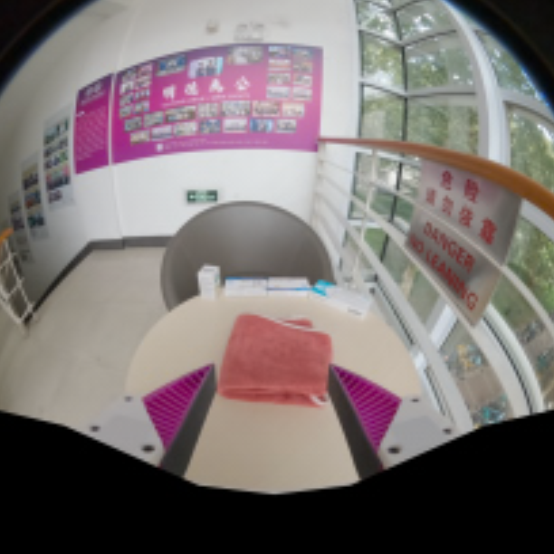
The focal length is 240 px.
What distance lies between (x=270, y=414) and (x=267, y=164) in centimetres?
217.8

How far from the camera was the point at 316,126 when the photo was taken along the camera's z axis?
1.879 meters

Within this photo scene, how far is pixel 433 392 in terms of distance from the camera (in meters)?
1.403

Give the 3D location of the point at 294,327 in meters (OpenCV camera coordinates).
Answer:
(0.036, 0.102, 0.478)

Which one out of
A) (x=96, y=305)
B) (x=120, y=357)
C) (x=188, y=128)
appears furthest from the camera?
(x=188, y=128)

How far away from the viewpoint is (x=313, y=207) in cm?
224.6

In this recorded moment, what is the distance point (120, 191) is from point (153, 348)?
2.510 metres

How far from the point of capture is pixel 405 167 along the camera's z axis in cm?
210.8

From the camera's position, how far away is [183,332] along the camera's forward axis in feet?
1.599

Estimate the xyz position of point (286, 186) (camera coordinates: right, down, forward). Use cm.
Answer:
(9.4, -89.2, 221.5)

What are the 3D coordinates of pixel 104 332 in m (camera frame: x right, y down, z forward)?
(-1.255, 0.403, 1.355)

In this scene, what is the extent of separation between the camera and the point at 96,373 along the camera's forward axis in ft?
3.478

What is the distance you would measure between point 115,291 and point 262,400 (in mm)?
1999

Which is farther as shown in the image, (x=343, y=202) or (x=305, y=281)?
(x=343, y=202)

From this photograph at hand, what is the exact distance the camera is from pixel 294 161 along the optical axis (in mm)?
2082

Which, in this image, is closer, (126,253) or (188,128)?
(188,128)

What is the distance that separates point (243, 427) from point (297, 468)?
0.111m

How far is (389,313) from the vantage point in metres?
2.452

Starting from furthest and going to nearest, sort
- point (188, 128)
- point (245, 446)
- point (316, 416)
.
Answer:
1. point (188, 128)
2. point (316, 416)
3. point (245, 446)

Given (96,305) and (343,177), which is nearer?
(96,305)

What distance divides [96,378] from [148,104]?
7.996 ft

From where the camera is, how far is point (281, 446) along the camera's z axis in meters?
0.295

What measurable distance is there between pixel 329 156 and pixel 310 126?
1.149 ft
